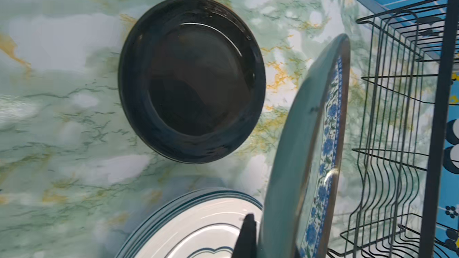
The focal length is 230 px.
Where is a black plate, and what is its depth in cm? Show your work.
Position in the image: (192, 75)
Edges: (118, 80), (265, 80)
Size in pixels = 265 - 118 = 147 px
Physical size ~ 14.9 cm
Depth = focal length * physical size / size in pixels = 230 * 14.9 / 147 = 23.3 cm
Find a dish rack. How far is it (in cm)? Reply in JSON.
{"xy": [399, 178], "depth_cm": 54.5}
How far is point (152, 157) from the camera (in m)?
0.234
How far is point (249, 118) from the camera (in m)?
0.266
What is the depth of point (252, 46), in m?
0.262
